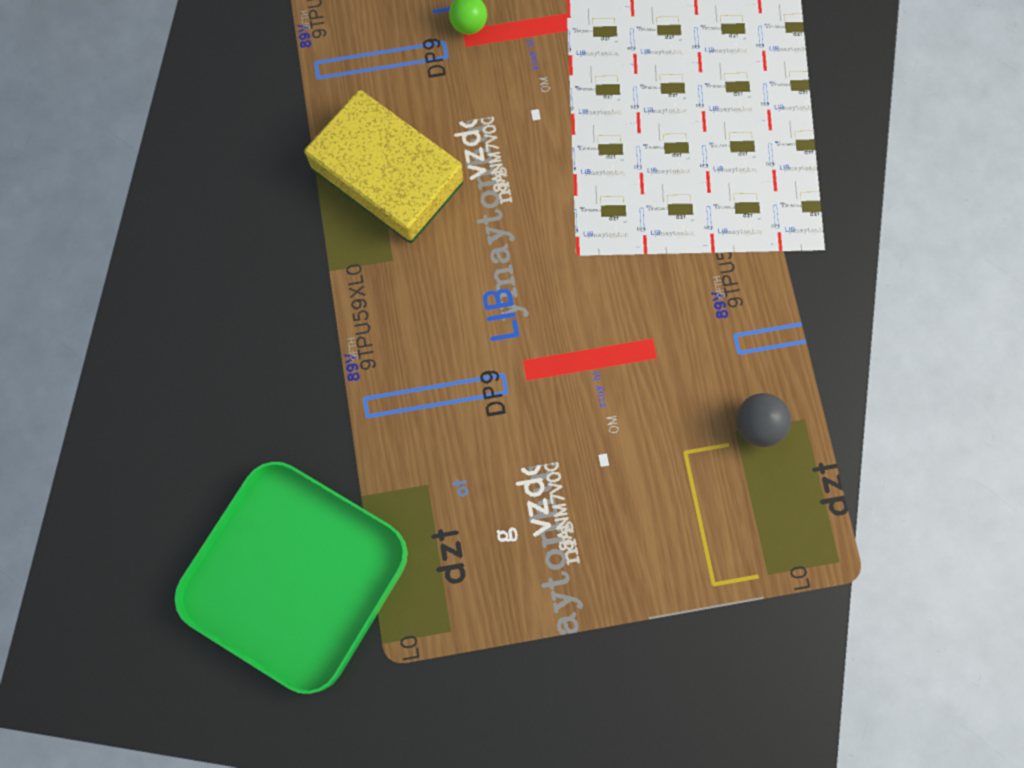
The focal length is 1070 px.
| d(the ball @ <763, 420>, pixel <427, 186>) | 33.0cm. |
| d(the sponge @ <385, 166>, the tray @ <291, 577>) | 34.2cm. |
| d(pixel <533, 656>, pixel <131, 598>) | 31.8cm. |
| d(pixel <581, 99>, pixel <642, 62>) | 6.5cm. |
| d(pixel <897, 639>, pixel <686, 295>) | 87.8cm. |
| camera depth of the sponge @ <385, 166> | 88.9cm. |
